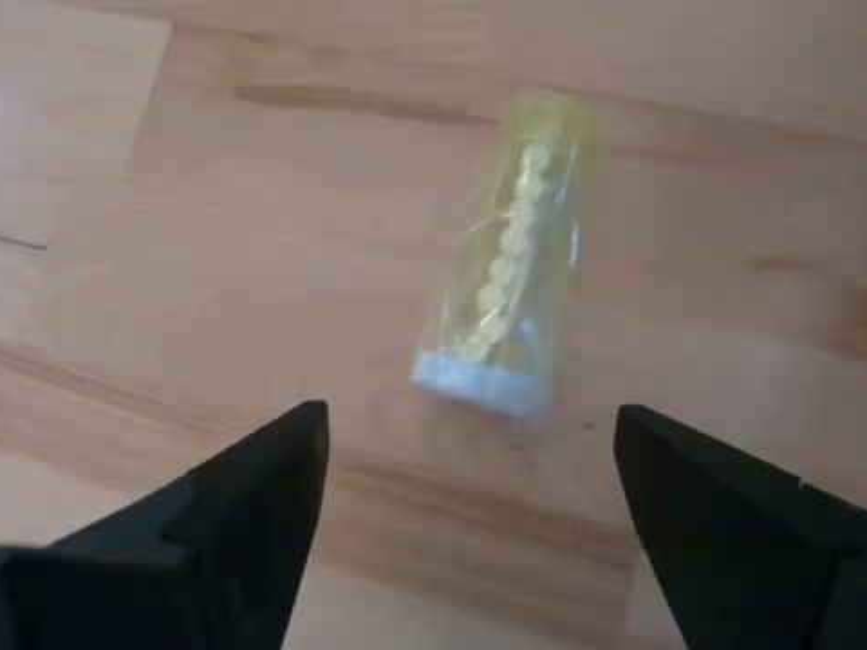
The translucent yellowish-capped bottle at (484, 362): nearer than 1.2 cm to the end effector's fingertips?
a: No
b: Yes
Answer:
a
